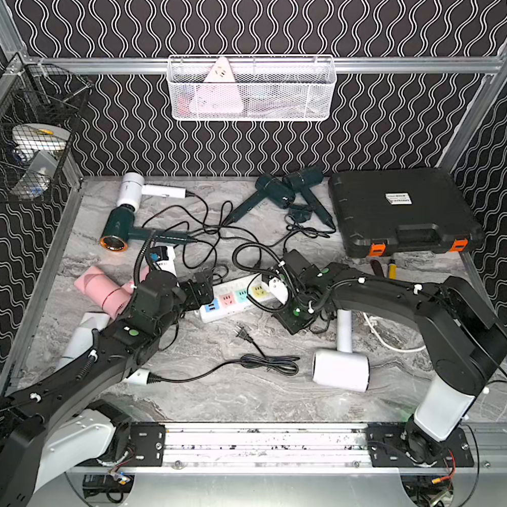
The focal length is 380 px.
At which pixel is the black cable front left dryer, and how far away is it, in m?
(284, 365), 0.853 m
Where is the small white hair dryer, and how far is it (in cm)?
(132, 189), 113.6 cm
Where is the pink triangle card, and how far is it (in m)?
(219, 93), 0.885 m
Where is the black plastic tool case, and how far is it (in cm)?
(380, 212), 106.9 cm
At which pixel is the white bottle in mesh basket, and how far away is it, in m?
(35, 181), 0.838 m
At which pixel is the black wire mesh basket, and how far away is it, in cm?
(21, 146), 83.0 cm
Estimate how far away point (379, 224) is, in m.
1.024
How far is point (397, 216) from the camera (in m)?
1.054
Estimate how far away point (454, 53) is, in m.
0.949
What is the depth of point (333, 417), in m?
0.799
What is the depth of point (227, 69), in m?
0.901
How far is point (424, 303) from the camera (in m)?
0.514
